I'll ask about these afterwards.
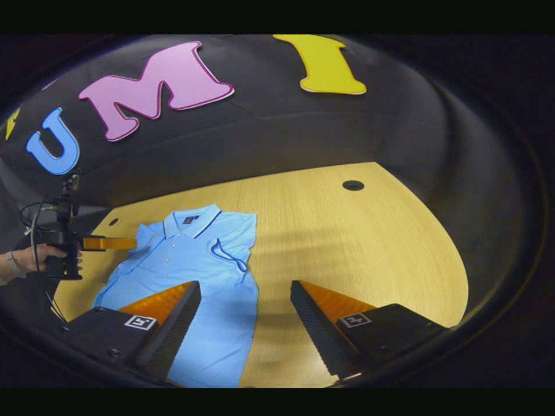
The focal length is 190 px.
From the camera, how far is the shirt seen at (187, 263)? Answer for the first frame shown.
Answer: 0.352 m
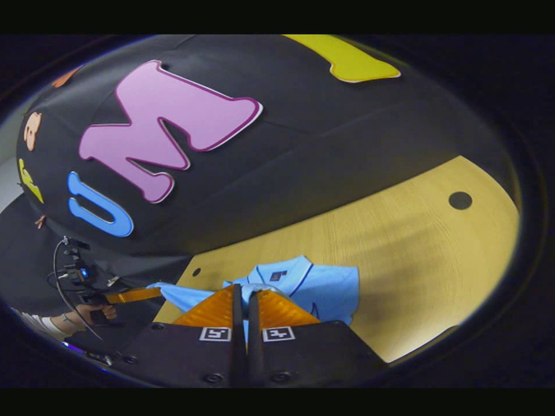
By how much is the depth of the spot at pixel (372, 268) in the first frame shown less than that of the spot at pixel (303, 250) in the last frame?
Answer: 0.170 m
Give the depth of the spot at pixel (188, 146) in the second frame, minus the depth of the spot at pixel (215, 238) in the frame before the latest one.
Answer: -0.075 m
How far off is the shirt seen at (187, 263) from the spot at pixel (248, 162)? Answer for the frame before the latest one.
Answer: 0.369 m
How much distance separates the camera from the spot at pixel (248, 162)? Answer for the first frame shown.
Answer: 0.540 m
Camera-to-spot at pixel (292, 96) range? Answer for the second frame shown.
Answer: 0.259 m
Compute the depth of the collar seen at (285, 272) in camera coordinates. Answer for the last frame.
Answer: 0.405 m
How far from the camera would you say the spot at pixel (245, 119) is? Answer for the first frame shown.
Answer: 0.415 m
